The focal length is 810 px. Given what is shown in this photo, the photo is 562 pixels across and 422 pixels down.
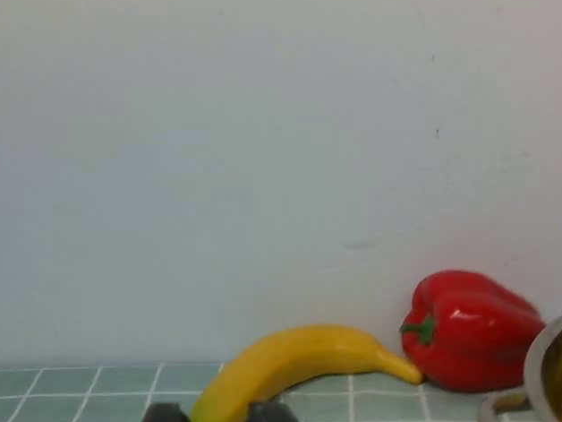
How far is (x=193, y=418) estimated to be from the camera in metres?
0.470

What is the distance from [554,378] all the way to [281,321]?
0.210 metres

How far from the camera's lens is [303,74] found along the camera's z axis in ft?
1.729

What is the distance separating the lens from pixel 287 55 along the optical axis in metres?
0.523

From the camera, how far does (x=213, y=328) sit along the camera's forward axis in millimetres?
587

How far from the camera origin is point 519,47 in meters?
0.527

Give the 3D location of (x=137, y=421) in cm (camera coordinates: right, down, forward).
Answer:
(-9.1, 13.5, 50.4)

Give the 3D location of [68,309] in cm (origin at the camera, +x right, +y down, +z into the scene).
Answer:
(-15.6, 7.2, 58.2)

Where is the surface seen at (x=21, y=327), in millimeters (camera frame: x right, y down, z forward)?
(-194, 87, 586)

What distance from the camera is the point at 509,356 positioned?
51.8 centimetres

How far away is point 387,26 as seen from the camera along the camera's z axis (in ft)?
1.706

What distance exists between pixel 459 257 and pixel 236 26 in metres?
0.218

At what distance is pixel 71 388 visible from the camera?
21.51 inches

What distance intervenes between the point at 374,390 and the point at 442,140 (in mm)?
169

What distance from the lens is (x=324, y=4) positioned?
512mm

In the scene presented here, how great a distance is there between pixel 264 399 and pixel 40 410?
0.149 m

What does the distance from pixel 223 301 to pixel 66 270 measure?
116 mm

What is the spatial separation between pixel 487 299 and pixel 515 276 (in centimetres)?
6.3
